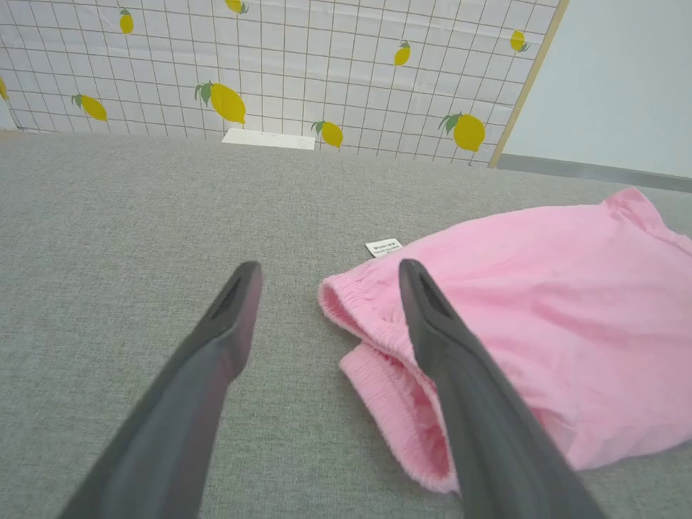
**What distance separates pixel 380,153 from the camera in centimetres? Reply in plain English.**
Maybe 89.8 cm.

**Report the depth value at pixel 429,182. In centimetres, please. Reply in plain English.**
Maybe 35.5 cm.

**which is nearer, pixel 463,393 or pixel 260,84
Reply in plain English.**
Pixel 463,393 is nearer the lens.

